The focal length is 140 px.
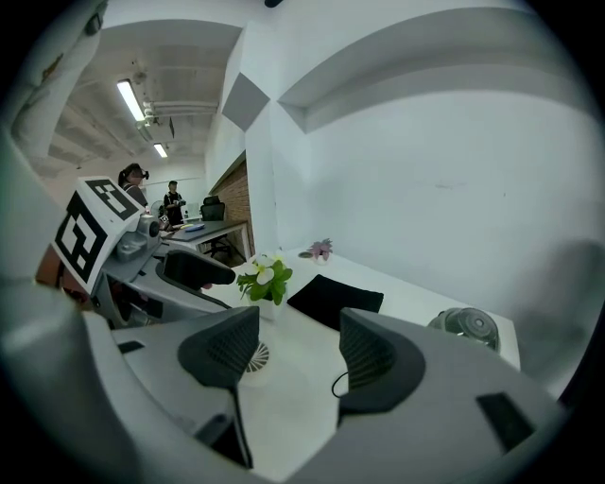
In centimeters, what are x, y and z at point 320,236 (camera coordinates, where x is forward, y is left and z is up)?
(71.2, -9.1, 1.0)

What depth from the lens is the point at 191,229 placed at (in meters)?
1.285

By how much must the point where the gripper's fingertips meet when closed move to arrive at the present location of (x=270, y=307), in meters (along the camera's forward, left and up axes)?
(0.146, 0.054, -0.078)

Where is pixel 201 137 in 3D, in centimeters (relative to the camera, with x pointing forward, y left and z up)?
(305.3, 286.7, 287.6)

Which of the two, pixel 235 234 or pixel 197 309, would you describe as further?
pixel 235 234

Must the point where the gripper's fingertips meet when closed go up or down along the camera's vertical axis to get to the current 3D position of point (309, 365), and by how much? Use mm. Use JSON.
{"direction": "down", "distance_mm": 150}

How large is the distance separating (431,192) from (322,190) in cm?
43.4

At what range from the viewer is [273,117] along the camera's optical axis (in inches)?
21.02

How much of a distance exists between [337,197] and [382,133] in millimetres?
296

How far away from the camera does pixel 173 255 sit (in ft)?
0.459

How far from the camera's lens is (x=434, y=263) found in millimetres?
339

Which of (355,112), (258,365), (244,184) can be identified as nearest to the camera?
(258,365)

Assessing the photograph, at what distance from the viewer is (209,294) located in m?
0.357

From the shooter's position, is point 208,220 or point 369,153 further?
point 208,220

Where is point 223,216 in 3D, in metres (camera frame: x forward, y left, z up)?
(2.599, 1.565, 0.449)

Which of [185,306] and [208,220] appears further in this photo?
[208,220]

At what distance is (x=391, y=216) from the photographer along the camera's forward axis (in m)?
0.427

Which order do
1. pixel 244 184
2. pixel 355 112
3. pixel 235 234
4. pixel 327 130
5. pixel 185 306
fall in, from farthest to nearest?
pixel 235 234, pixel 244 184, pixel 327 130, pixel 355 112, pixel 185 306

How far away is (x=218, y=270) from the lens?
0.591 feet

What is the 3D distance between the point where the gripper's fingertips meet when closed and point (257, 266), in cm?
15.0

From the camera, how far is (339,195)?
57.2 centimetres

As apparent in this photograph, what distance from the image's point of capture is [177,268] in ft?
0.480

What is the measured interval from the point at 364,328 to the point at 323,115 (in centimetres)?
75.6

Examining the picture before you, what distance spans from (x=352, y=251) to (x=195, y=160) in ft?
20.041

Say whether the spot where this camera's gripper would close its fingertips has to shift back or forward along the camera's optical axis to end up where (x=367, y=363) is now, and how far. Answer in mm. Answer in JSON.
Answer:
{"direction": "back", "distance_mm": 50}

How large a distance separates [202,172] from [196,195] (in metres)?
0.874

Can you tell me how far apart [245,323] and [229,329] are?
0.016 metres
